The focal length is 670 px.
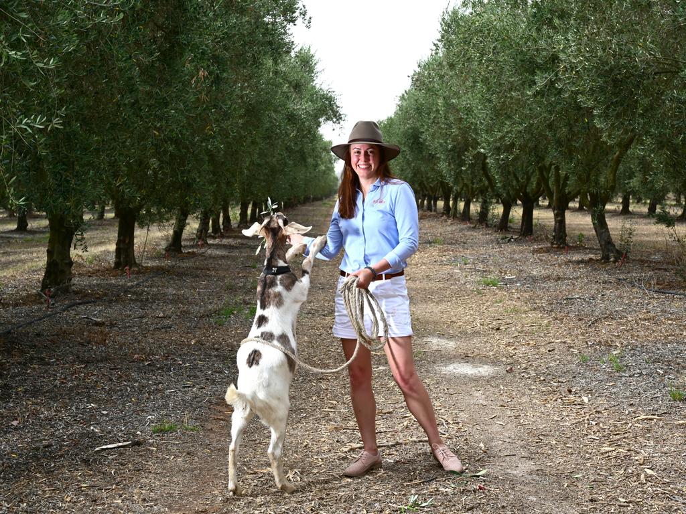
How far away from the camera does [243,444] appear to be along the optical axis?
21.6ft

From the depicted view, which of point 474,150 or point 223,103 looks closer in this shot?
point 223,103

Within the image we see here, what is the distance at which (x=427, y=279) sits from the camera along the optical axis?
1925 cm

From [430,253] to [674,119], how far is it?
14.7m

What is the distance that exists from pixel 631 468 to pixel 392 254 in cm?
288

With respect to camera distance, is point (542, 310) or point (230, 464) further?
point (542, 310)

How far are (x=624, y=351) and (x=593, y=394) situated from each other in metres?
2.06

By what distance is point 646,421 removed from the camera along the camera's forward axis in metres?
7.01

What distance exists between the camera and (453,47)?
24.3 metres

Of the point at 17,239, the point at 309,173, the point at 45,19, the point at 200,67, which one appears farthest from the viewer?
the point at 309,173

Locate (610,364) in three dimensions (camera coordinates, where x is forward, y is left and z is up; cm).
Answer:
(916, -366, -147)

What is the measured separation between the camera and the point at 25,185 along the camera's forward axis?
27.1 feet

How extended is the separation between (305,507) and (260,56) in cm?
1652

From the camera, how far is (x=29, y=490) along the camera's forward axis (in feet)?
17.3

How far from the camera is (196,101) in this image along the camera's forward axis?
43.0 ft

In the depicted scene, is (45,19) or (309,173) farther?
(309,173)

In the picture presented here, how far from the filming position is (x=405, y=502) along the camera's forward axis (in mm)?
5059

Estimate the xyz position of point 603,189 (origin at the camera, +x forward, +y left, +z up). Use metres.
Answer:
(19.36, -7.55, 1.97)

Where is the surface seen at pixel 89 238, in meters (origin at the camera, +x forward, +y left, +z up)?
(34.97, 13.26, 0.96)

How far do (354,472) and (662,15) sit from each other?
35.0 feet

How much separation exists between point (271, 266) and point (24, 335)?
653 centimetres

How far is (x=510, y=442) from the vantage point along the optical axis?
6469mm

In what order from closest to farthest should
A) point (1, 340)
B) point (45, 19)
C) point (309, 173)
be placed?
point (45, 19) < point (1, 340) < point (309, 173)
